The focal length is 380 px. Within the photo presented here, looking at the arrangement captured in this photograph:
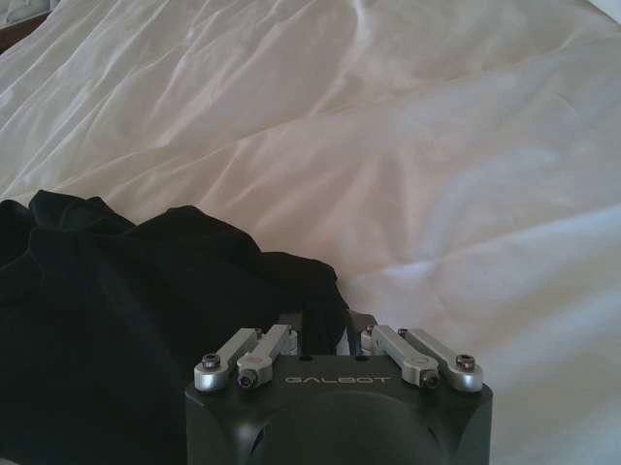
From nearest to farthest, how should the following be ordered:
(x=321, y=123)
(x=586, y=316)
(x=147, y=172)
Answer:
(x=586, y=316) → (x=321, y=123) → (x=147, y=172)

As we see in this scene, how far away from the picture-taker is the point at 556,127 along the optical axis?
0.276 meters

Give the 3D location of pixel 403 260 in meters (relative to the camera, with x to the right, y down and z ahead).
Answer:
(0.064, 0.016, 0.252)

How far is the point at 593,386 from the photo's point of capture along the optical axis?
18.0 cm

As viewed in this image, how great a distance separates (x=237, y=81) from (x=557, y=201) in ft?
1.223

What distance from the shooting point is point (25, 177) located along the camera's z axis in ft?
1.513

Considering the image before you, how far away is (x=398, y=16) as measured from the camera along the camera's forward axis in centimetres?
46.2

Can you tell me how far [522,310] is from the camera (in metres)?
0.210

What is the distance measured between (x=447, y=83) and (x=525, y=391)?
0.869 ft

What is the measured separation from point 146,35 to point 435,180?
648 mm

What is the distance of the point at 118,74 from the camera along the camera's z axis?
60.0 cm

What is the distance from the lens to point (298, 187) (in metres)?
0.323

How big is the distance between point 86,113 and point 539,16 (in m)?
0.577

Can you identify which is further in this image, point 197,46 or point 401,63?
point 197,46

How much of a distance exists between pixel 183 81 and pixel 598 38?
0.463 meters

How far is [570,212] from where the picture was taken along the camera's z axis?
0.234 meters

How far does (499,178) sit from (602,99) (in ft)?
0.341

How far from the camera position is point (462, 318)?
21.7 cm

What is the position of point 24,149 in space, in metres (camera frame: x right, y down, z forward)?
(-0.404, -0.123, 0.539)

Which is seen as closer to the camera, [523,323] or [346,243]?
[523,323]

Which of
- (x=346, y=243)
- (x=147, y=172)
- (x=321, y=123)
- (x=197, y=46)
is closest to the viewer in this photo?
(x=346, y=243)

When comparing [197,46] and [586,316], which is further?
[197,46]

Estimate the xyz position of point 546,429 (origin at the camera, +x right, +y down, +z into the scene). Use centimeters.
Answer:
(11.2, 9.1, 17.6)
